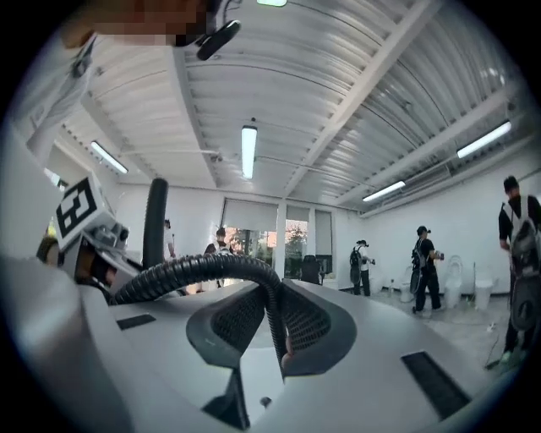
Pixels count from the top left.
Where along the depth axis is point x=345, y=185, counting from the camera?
Somewhere near 300.4 cm.
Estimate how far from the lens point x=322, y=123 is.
Depth: 147.3 cm.
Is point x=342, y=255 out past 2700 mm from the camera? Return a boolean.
True
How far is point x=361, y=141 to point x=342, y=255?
Estimated: 326.3 cm.
